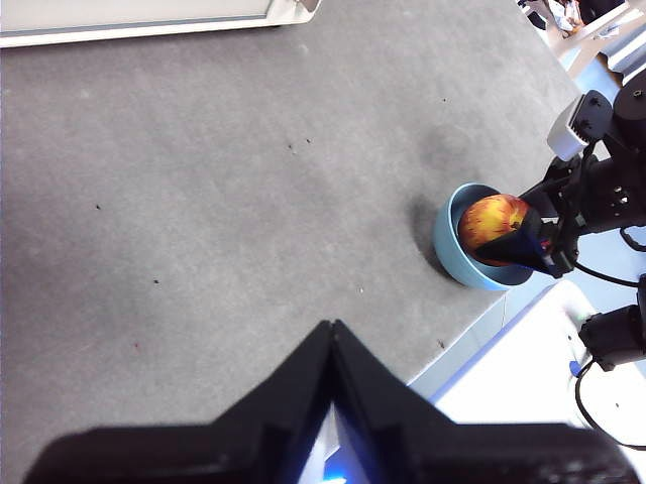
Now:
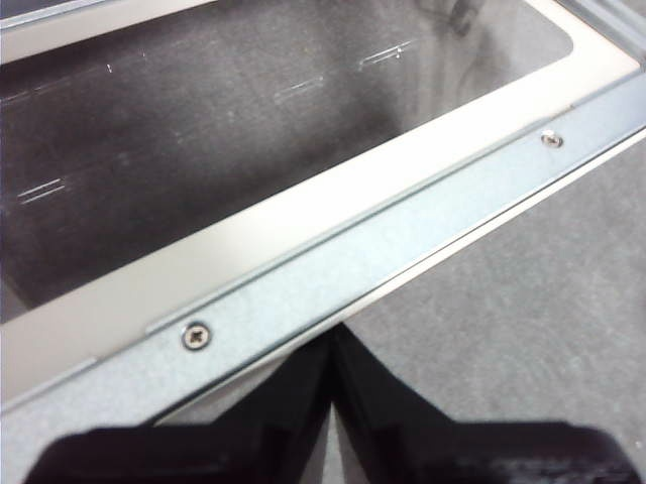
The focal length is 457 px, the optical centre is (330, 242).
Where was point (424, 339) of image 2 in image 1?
[234, 216]
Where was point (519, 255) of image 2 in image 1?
[291, 185]
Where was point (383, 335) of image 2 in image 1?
[210, 210]
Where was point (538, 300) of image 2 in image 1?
[300, 208]
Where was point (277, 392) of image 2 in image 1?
on the gripper
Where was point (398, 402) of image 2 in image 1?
on the gripper
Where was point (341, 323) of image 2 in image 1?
on the gripper
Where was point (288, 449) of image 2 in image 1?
on the gripper
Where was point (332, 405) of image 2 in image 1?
on the gripper
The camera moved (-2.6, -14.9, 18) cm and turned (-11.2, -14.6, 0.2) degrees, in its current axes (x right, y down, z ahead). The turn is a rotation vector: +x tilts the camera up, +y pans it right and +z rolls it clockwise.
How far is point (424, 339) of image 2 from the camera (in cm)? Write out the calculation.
In image 1: (234, 216)
Lens distortion: small
With the camera's turn undone = (234, 216) rotated by (11.2, 14.6, -0.2) degrees = (351, 125)
Disparity in y = 125 - 339 = -214 px
Pixels from centre = 125 - 242 = -117 px
Depth = (focal length * move down - pixels from centre * move ahead) / disparity = (457 * (-14.9) - (-117) * 18) / (-214) = (-6809.3 - (-2106)) / (-214) = -4703.3 / (-214) = 22.0 cm
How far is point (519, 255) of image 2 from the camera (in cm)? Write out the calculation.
In image 1: (291, 185)
Lens distortion: small
With the camera's turn undone = (291, 185) rotated by (11.2, 14.6, -0.2) degrees = (409, 89)
Disparity in y = 89 - 255 = -166 px
Pixels from centre = 89 - 242 = -153 px
Depth = (focal length * move down - pixels from centre * move ahead) / disparity = (457 * (-14.9) - (-153) * 18) / (-166) = (-6809.3 - (-2754)) / (-166) = -4055.3 / (-166) = 24.4 cm
